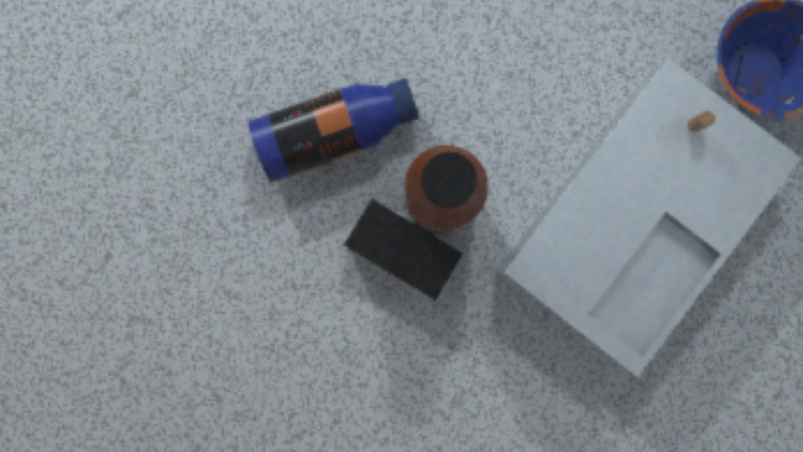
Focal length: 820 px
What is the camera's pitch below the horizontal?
approximately 87 deg

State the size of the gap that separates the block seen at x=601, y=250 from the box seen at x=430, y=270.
approximately 3 cm

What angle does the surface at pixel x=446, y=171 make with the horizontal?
approximately 0 deg

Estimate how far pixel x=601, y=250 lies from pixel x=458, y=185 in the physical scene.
approximately 15 cm

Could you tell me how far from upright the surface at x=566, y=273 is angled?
approximately 90 deg

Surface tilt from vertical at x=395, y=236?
approximately 90 deg

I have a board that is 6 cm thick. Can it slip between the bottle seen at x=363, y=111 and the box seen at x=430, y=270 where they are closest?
no

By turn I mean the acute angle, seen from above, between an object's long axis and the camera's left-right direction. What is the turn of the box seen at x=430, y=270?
approximately 31 deg

